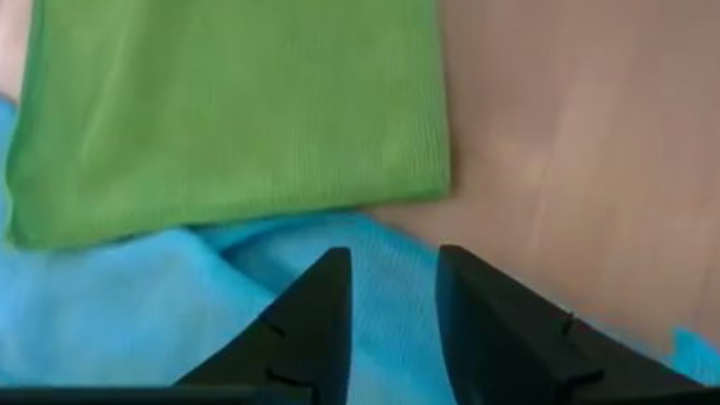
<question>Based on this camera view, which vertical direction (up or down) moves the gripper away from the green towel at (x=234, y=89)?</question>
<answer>Down.</answer>
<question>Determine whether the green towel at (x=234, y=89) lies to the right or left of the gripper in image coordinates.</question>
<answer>Left.</answer>
